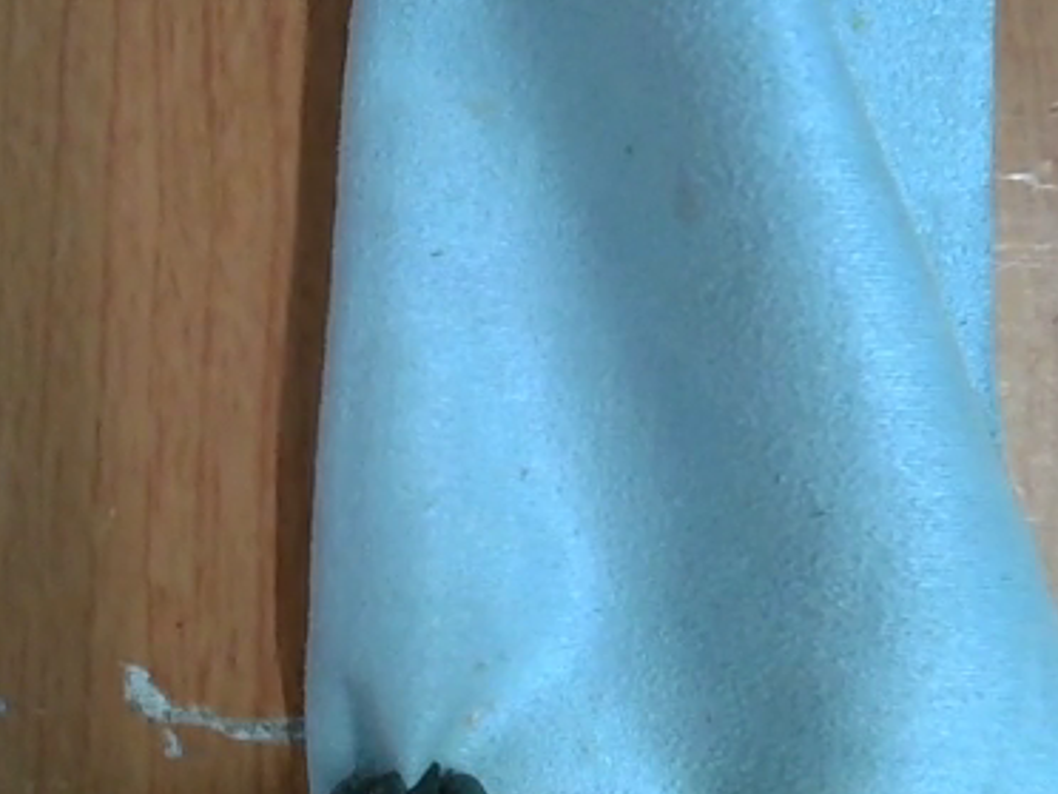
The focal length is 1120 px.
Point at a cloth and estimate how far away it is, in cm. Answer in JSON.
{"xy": [684, 385], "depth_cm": 9.0}
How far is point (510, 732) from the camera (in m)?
0.093
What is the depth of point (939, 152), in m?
0.097
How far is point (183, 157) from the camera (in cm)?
10.1
